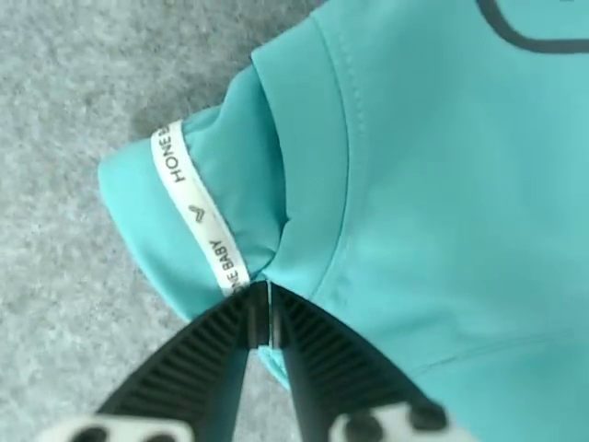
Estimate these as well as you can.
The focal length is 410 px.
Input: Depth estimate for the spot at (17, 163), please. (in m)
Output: 0.148 metres.
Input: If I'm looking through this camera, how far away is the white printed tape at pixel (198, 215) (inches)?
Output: 4.7 inches or so.
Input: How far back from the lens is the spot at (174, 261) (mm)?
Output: The camera is 124 millimetres from the spot at (174, 261).
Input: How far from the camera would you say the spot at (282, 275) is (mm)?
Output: Roughly 135 millimetres from the viewpoint.
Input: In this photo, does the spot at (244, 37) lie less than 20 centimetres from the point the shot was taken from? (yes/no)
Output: yes
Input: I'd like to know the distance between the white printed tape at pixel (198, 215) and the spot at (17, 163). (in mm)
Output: roughly 78 millimetres
